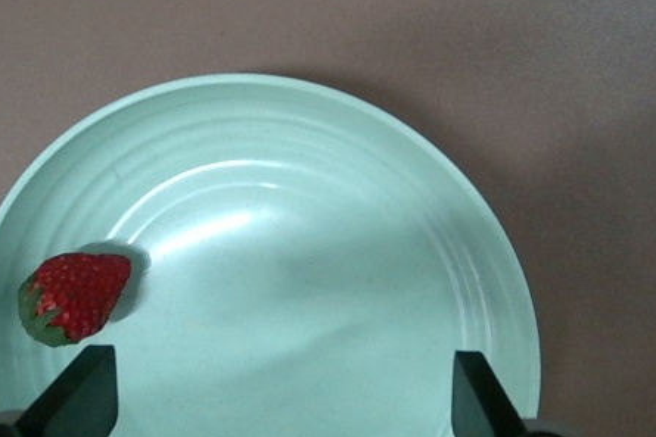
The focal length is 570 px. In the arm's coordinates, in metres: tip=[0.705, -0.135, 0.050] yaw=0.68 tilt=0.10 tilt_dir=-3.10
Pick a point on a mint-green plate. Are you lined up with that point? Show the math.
Mint-green plate: pixel (328, 259)
Where the gripper would land: (304, 329)
Offset right in the image ≈ 0.009 m
Offset up in the image ≈ 0.027 m
Image right, in the arm's axes = (cos(yaw), sin(yaw)) = (cos(0.68), sin(0.68)) = (0.778, 0.629)
Image up, in the arm's axes = (-sin(yaw), cos(yaw)) = (-0.629, 0.778)
Move = offset right × image right + offset up × image up = 0.009 × (0.778, 0.629) + 0.027 × (-0.629, 0.778) = (-0.010, 0.027) m
Target = tip + move = (0.705, -0.135) + (-0.010, 0.027) = (0.695, -0.108) m
Distance to move = √((-0.010)² + 0.027²) = 0.029 m
Lined up (within 0.02 m)? 0.029 ≥ 0.02, so no
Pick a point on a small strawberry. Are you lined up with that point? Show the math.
Small strawberry: pixel (70, 296)
Where the gripper would land: (304, 329)
Offset right in the image ≈ -0.077 m
Offset up in the image ≈ 0.019 m
Image right, in the arm's axes = (cos(yaw), sin(yaw)) = (cos(0.68), sin(0.68)) = (0.778, 0.629)
Image up, in the arm's axes = (-sin(yaw), cos(yaw)) = (-0.629, 0.778)
Move = offset right × image right + offset up × image up = -0.077 × (0.778, 0.629) + 0.019 × (-0.629, 0.778) = (-0.072, -0.034) m
Target = tip + move = (0.705, -0.135) + (-0.072, -0.034) = (0.633, -0.169) m
Distance to move = √((-0.072)² + (-0.034)²) = 0.080 m
Lined up (within 0.02 m)? 0.080 ≥ 0.02, so no
